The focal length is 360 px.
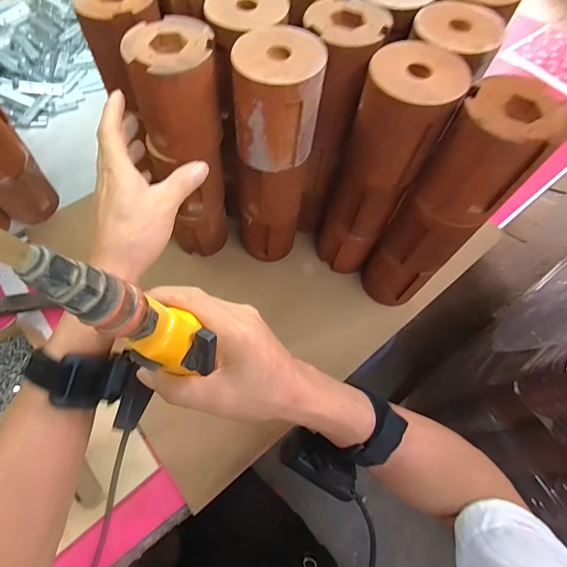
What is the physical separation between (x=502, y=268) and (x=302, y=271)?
3.773 ft

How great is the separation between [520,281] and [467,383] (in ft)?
2.36

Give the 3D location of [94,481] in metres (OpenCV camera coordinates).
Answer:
(-0.214, 0.223, 0.403)

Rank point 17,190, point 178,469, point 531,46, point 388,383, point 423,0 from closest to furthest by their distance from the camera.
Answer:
point 423,0 < point 178,469 < point 17,190 < point 531,46 < point 388,383

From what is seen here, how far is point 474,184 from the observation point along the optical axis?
0.31 metres

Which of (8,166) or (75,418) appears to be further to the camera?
(8,166)

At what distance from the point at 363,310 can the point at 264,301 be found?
144 mm

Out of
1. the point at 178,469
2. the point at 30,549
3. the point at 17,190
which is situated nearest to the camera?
the point at 30,549

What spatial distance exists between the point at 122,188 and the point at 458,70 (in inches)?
11.21

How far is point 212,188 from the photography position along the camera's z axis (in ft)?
1.40

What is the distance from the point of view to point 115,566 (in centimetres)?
38.7

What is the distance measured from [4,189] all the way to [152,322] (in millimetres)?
454

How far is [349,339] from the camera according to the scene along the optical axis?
515 millimetres

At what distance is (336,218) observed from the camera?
0.47 m

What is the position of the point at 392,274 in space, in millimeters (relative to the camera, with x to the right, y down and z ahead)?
(136, -12, 465)

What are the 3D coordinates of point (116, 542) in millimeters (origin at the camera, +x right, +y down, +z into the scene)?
(-184, 283, 395)

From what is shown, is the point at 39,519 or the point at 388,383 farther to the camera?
the point at 388,383

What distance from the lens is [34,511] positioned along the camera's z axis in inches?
8.62

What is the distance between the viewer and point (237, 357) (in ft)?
0.75

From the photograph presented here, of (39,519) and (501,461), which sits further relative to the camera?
(501,461)

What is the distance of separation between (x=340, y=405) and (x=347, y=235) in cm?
24.6

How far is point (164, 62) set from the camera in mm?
282

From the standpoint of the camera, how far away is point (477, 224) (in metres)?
0.36
